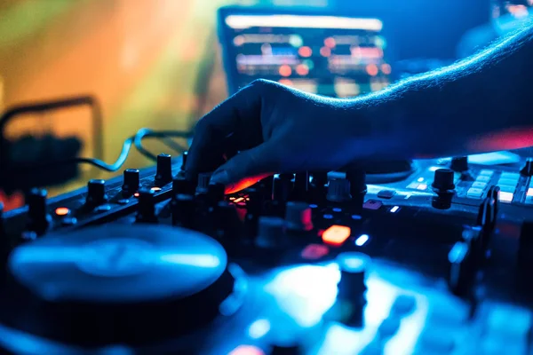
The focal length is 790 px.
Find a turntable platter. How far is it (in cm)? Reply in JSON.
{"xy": [119, 264], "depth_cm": 52.9}
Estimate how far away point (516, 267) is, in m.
0.594
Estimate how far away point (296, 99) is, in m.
0.738
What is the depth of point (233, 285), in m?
0.553
